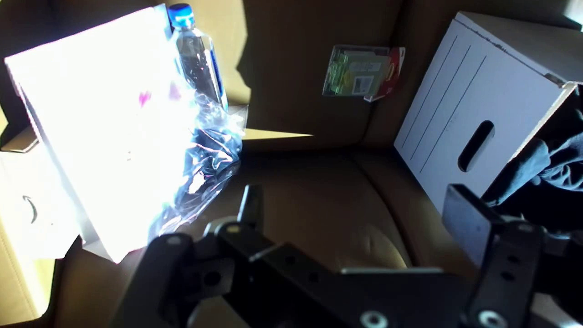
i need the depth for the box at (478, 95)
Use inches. 21.5
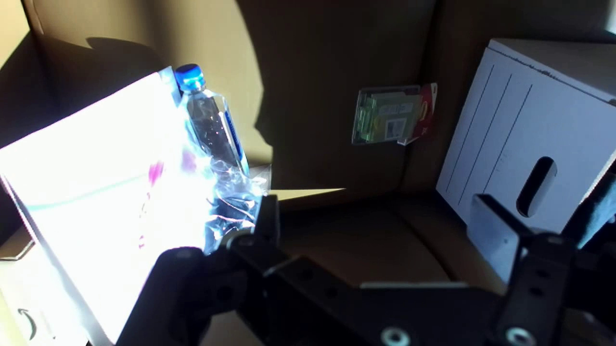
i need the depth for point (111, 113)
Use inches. 13.0
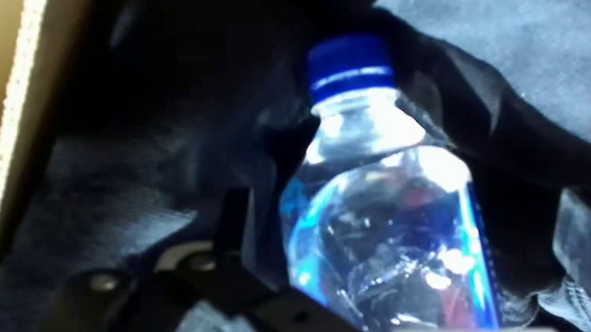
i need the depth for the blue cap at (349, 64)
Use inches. 6.7
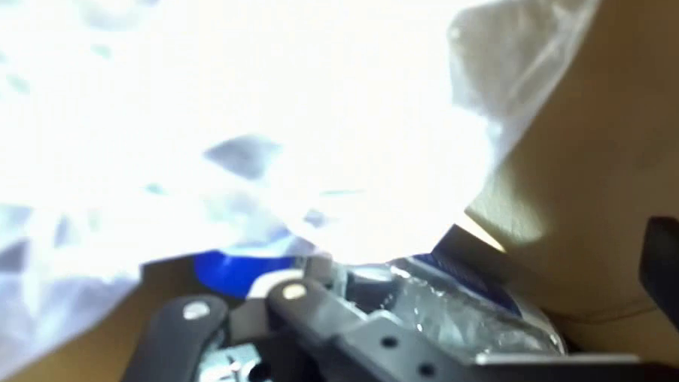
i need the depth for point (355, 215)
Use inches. 6.3
